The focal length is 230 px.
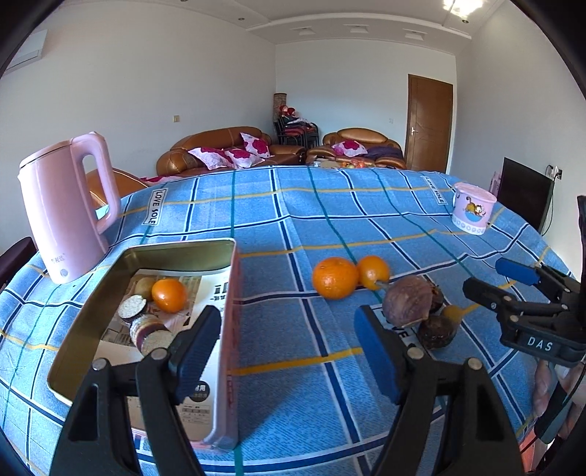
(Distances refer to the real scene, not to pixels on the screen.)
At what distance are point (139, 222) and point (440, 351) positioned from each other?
1.574 feet

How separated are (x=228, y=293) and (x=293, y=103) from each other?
465.6 cm

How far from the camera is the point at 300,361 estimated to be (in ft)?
0.53

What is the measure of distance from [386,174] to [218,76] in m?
3.30

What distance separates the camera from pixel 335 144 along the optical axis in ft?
11.12

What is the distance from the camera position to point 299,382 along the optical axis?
0.481ft

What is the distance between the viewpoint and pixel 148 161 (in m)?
2.00

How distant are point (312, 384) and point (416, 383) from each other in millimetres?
108

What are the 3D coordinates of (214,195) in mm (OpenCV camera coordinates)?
(-135, -103, 398)

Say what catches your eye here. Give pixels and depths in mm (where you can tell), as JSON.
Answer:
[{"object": "pink tin box", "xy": [230, 329], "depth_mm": 152}, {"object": "pink kettle", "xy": [64, 208]}, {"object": "pink cartoon cup", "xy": [472, 212], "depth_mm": 323}, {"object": "purple-brown fruit", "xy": [408, 300], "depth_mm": 163}]

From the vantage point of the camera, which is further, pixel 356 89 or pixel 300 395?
pixel 356 89

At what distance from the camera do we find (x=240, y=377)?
153 millimetres

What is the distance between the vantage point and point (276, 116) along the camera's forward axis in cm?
367.5

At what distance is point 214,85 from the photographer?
7.984 feet

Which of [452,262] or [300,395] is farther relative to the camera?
[452,262]

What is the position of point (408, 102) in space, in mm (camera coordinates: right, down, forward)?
(2195, -2671, 2937)

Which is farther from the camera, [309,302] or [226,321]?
[309,302]

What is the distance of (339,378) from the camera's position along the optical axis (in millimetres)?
148
